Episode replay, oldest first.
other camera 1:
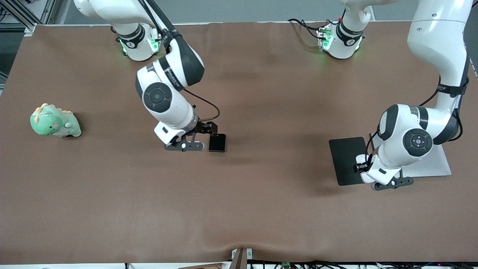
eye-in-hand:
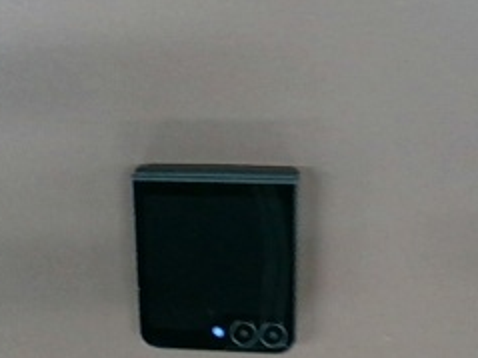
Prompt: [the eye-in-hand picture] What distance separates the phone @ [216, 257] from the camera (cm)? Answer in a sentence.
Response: The depth is 33.5 centimetres.

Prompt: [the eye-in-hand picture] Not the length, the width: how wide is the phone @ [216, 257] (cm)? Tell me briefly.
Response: Around 6.9 centimetres across.

